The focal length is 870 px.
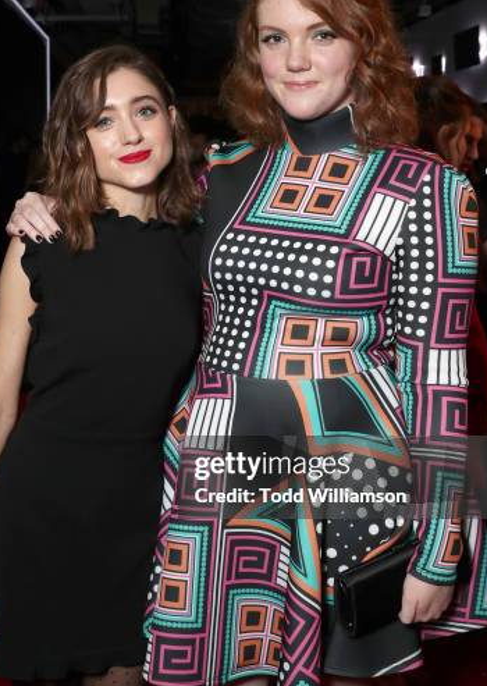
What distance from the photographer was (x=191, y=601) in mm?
1308

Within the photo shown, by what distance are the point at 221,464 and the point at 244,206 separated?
0.40 metres

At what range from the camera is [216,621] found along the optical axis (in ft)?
4.32

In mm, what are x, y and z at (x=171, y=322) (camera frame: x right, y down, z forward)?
(-114, -33, 1385)

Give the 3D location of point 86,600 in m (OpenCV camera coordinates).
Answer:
(-0.25, 0.41, 1.40)

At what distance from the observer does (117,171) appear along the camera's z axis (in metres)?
1.40

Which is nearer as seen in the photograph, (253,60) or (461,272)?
(461,272)

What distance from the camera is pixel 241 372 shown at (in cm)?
133

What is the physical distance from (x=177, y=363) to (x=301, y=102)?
1.46 feet

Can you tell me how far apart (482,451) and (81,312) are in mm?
1364

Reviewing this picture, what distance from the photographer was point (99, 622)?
141cm

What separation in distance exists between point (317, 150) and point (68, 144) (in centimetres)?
40

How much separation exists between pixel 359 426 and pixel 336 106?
1.62ft

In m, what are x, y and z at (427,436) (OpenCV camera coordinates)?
(0.27, 0.14, 1.28)

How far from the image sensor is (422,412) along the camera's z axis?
1.28m

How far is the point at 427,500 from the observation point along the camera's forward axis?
1.30 metres

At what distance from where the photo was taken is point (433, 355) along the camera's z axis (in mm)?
1267

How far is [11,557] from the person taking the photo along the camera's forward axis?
138cm

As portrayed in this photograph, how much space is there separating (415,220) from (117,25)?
1030 centimetres
